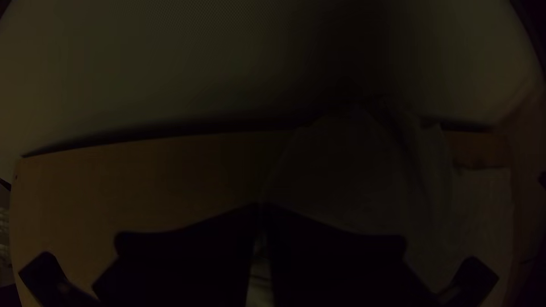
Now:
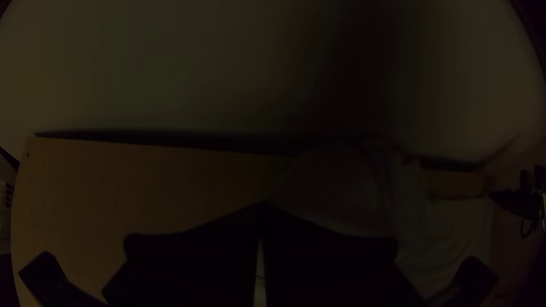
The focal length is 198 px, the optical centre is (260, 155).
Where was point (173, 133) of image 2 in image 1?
[135, 126]
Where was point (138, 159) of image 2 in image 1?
[100, 159]
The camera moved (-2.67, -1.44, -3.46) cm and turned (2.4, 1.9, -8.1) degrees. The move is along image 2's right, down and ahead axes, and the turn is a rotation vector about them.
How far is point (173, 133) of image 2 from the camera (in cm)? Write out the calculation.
Same point in image 1: (135, 126)
Lens distortion: too large to triangulate
Estimated depth ≈ 18.7 cm
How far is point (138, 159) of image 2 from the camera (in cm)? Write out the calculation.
Same point in image 1: (100, 159)
Lens distortion: too large to triangulate
Estimated depth ≈ 15.6 cm
